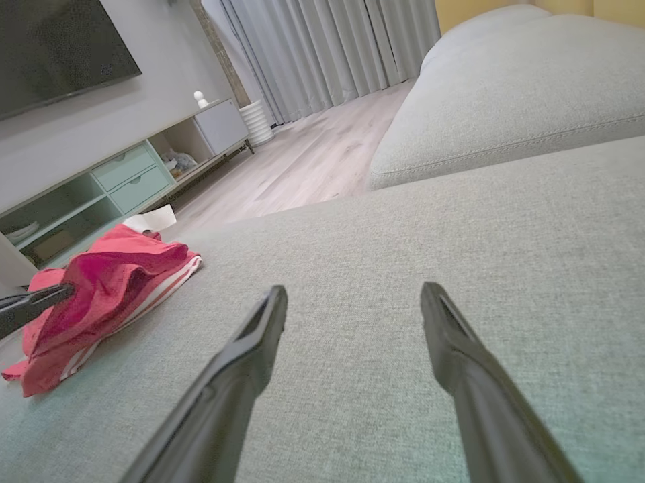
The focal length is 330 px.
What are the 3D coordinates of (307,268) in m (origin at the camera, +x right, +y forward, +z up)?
(-0.012, 0.272, -0.023)

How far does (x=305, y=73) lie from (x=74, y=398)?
3.925m

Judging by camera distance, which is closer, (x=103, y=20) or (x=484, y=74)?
(x=484, y=74)

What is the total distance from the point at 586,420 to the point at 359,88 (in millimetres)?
3859

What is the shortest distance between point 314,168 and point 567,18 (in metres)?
1.315

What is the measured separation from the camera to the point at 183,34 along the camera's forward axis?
3100 millimetres

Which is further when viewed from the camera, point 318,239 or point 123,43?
point 123,43

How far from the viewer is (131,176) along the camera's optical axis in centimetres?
214.9

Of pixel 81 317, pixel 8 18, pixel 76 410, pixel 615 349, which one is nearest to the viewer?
pixel 615 349

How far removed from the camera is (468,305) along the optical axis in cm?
16.8

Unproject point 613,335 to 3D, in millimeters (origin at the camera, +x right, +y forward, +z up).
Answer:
(120, 123, -39)

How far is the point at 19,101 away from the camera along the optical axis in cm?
194.7

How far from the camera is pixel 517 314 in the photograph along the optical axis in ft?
0.496

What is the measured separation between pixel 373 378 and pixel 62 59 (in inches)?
111.47

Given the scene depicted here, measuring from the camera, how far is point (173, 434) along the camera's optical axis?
0.062 metres

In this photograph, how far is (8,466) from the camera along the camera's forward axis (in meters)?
0.235

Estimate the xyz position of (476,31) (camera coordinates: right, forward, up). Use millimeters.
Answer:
(723, 1566, 989)

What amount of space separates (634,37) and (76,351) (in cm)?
93.7

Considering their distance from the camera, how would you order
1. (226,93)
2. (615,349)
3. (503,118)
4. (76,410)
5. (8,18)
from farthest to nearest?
(226,93)
(8,18)
(503,118)
(76,410)
(615,349)

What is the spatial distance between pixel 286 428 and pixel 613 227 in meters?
0.206

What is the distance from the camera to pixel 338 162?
75.49 inches

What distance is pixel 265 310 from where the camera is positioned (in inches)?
3.89

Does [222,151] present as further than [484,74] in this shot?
Yes
